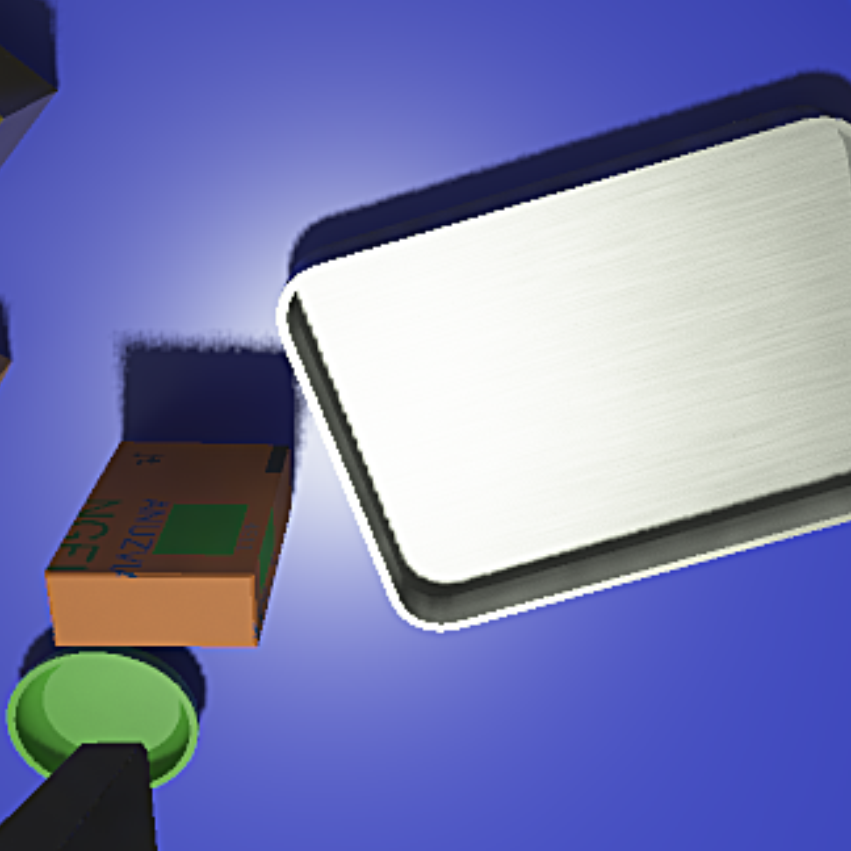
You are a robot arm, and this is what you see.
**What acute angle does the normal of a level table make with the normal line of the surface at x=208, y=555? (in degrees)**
roughly 90°

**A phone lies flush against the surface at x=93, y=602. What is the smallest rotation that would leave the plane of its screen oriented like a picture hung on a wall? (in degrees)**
roughly 90°

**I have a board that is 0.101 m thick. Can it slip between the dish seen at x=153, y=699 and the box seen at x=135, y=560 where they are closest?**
no

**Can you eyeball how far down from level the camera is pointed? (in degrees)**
roughly 63°

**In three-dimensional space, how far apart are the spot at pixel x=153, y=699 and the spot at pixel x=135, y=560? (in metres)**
roughly 0.120 m

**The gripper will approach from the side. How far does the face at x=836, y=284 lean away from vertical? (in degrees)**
roughly 90°

